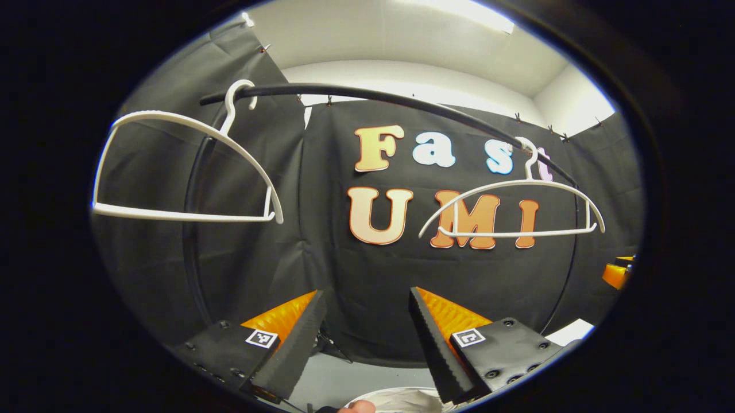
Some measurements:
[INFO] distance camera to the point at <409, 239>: 81.2 cm
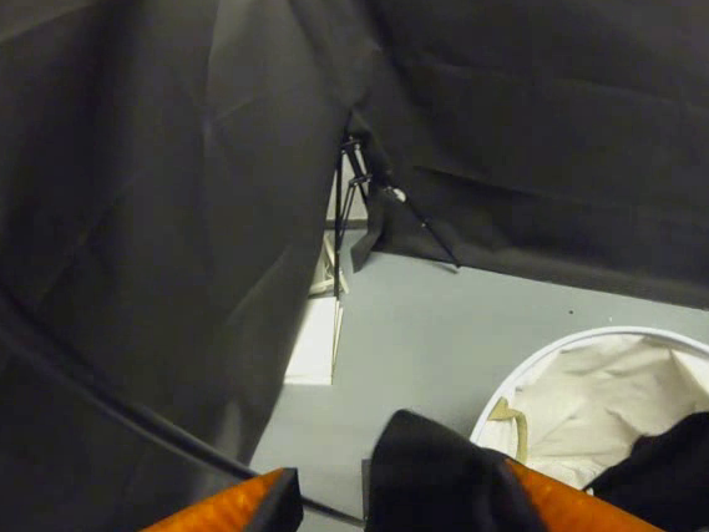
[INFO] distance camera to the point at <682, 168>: 61.9 cm
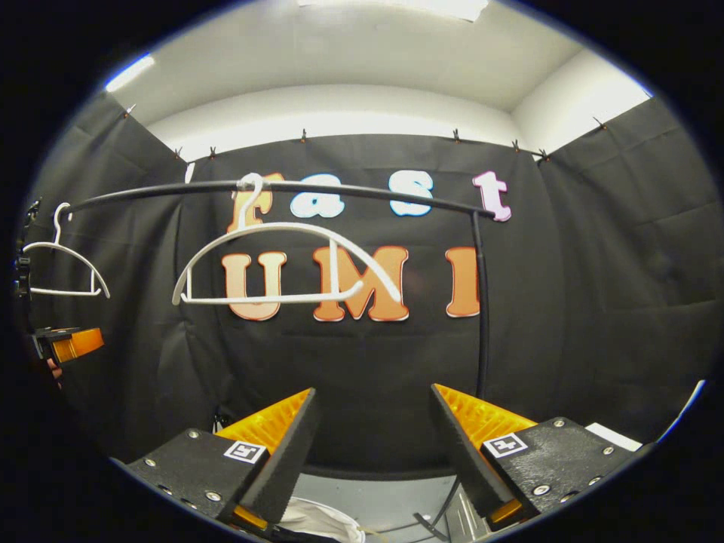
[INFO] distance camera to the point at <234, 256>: 104.6 cm
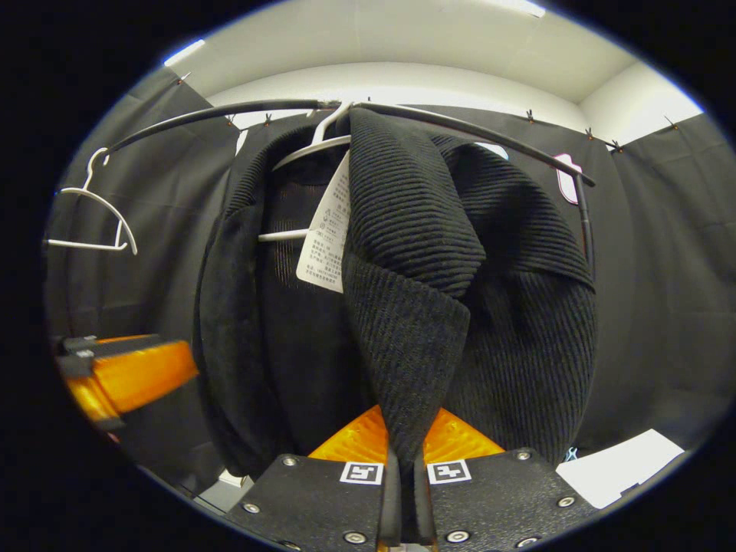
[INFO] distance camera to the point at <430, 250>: 8.7 cm
